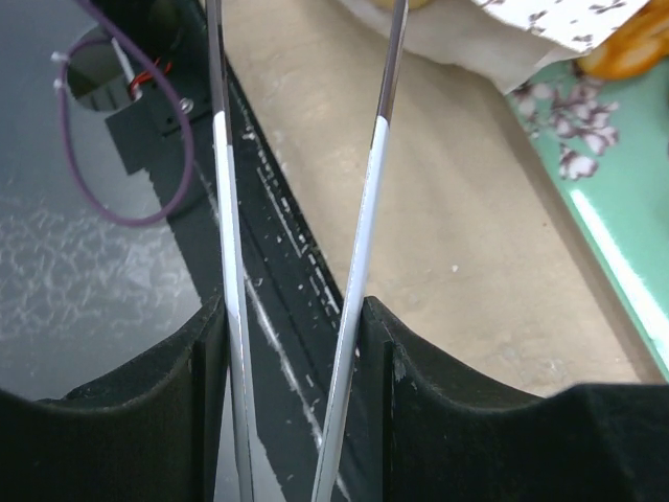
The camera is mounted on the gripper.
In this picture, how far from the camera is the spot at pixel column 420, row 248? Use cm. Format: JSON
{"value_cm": 39.8}
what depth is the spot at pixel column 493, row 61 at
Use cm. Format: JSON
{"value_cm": 33.3}
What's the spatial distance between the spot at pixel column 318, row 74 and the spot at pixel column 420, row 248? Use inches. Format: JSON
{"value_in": 7.4}
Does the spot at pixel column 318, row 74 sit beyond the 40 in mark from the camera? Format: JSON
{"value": false}
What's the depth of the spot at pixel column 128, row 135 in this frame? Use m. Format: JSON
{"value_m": 0.426}
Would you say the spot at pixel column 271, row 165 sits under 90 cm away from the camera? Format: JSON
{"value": true}
